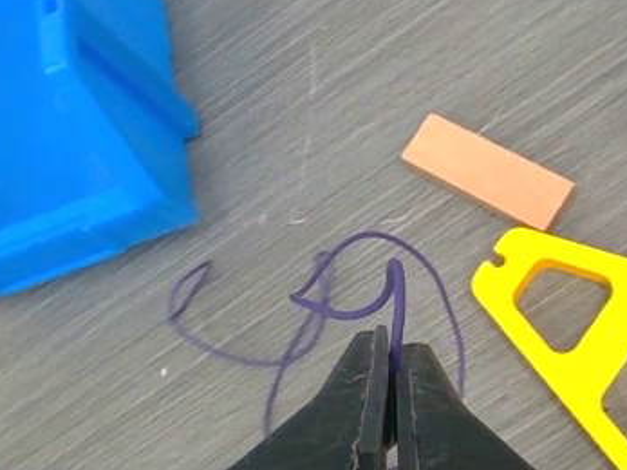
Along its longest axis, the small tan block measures 2.9 inches.
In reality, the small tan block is 1.0 inches wide.
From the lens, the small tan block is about 13.8 inches away.
